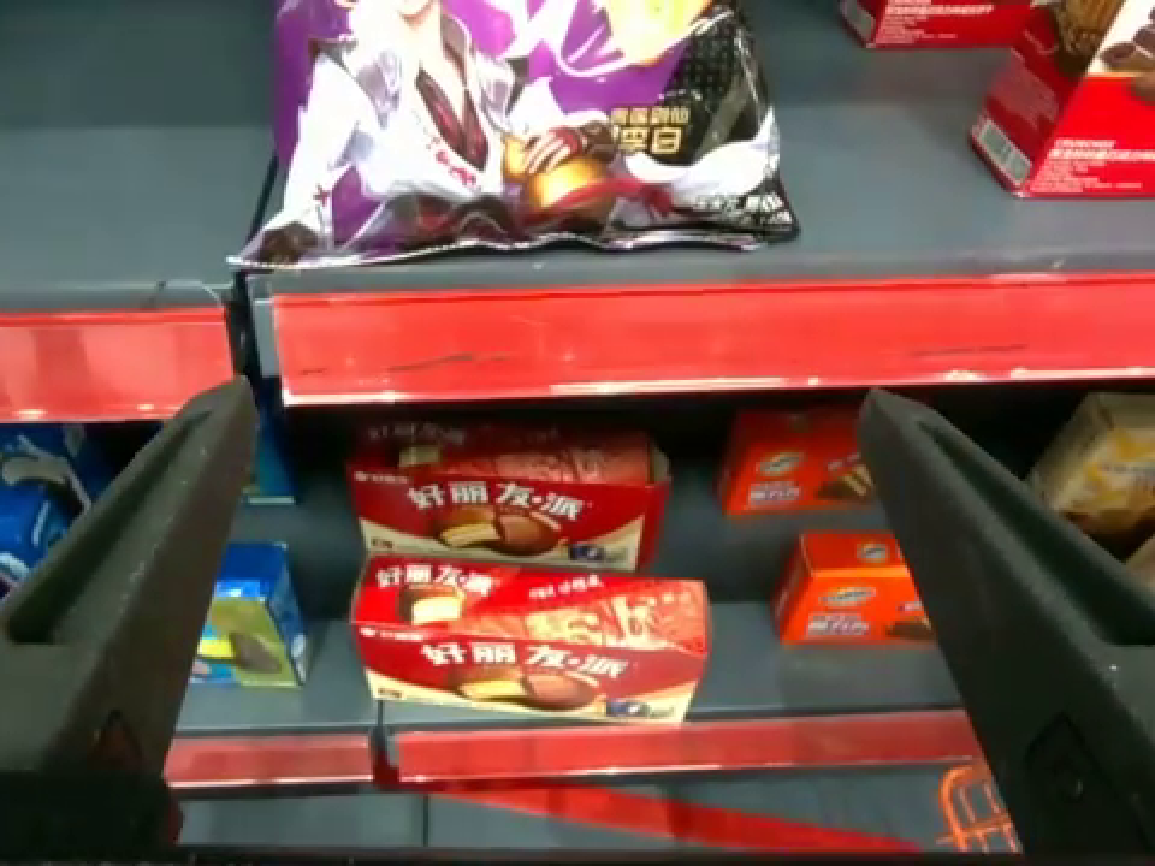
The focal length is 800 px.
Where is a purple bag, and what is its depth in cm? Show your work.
Pixel: (523, 121)
Edges: (278, 134), (774, 119)
Apparent size = √((774 − 278)² + (134 − 119)²) = 496 px
Real size ≈ 16.9 cm
Depth = focal length × real size / apparent size = 800 × 16.9 / 496 = 27.3 cm
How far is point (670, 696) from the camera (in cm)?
60.0
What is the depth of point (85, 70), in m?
0.404
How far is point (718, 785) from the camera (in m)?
0.707
